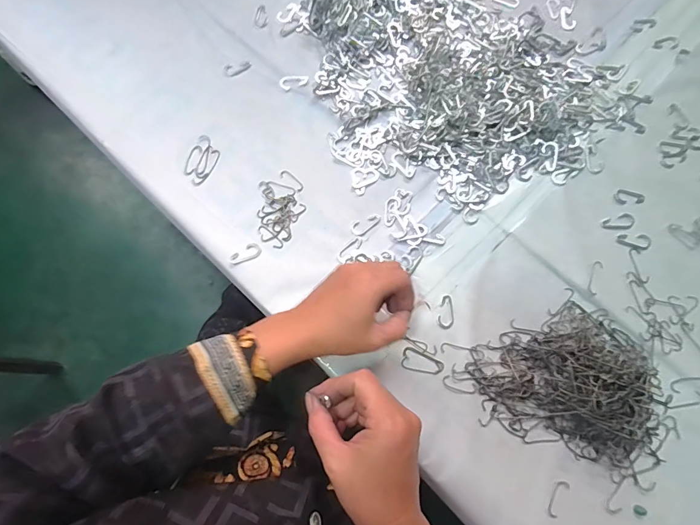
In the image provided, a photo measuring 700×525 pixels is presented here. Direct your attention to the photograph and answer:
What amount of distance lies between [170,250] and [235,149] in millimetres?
959

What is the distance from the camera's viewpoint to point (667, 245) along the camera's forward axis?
0.465 meters

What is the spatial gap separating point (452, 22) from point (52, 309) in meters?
1.354

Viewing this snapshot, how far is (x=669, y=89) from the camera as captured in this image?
54.1 cm

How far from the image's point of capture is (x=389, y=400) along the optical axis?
0.830 ft

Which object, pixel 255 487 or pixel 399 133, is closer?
pixel 255 487

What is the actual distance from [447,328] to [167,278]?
44.30 inches

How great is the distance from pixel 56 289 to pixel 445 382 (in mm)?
1322

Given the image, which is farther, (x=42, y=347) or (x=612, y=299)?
(x=42, y=347)

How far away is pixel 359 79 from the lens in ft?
1.713

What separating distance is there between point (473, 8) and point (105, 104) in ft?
1.738

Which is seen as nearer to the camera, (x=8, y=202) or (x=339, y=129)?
(x=339, y=129)

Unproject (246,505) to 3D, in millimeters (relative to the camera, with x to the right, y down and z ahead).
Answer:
(-76, 179, 264)

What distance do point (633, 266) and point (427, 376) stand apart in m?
0.271

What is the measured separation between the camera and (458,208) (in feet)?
1.519

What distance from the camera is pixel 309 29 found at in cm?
54.3

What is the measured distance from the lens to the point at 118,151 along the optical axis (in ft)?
1.527

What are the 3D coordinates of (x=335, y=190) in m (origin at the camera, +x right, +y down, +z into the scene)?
(-0.019, -0.087, 0.463)

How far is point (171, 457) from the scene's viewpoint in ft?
0.899

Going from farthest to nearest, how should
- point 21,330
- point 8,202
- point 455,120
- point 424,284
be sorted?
1. point 8,202
2. point 21,330
3. point 455,120
4. point 424,284

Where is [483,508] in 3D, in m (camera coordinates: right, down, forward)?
(0.126, 0.236, 0.361)

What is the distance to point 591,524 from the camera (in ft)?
1.191

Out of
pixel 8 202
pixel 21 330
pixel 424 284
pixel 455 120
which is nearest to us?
pixel 424 284
